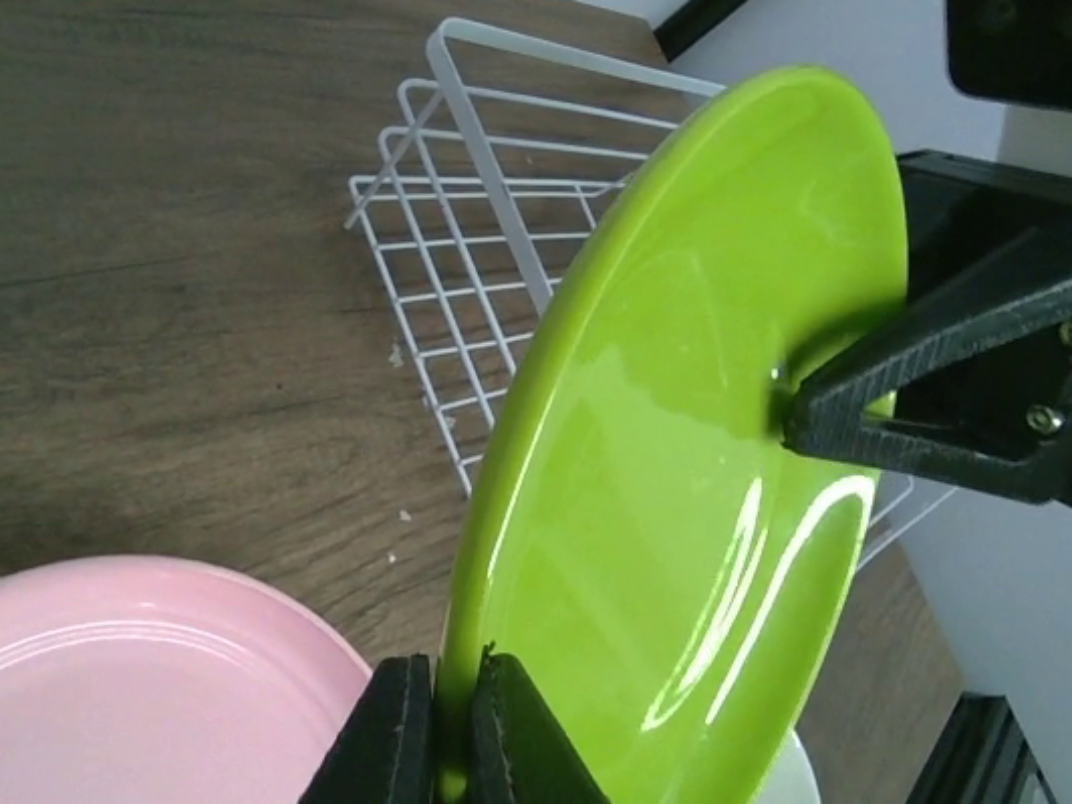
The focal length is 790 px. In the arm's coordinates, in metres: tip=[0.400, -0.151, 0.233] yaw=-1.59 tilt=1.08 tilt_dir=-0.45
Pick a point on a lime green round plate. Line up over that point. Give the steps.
Lime green round plate: at (659, 559)
Spot straight below the gripper: (50, 783)
Error right in the picture: about 0.063 m
Error up in the picture: about 0.034 m
Picture right, in the arm's axes = (cos(yaw), sin(yaw)) = (cos(-1.59), sin(-1.59)) = (-0.019, -1.000)
Picture up, in the arm's axes = (-sin(yaw), cos(yaw)) = (1.000, -0.019)
Move = error right * picture right + error up * picture up = 0.063 * (-0.019, -1.000) + 0.034 * (1.000, -0.019) = (0.033, -0.064) m
New position = tip + move = (0.400, -0.151) + (0.033, -0.064) = (0.433, -0.215) m
Length of the move = sqrt(0.033^2 + (-0.064)^2) = 0.072 m
Lined up before the move (within 0.02 m)? 0.072 >= 0.02, so no
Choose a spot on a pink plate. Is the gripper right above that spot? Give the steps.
Pink plate: at (107, 722)
Spot straight below the gripper: (50, 783)
Error right in the picture: about 0.012 m
Error up in the picture: about 0.018 m
Picture right, in the arm's axes = (cos(yaw), sin(yaw)) = (cos(-1.59), sin(-1.59)) = (-0.019, -1.000)
Picture up, in the arm's axes = (-sin(yaw), cos(yaw)) = (1.000, -0.019)
Move = error right * picture right + error up * picture up = 0.012 * (-0.019, -1.000) + 0.018 * (1.000, -0.019) = (0.018, -0.012) m
New position = tip + move = (0.400, -0.151) + (0.018, -0.012) = (0.418, -0.163) m
Length of the move = sqrt(0.018^2 + (-0.012)^2) = 0.022 m
Lined up (within 0.02 m)? 0.022 >= 0.02, so no
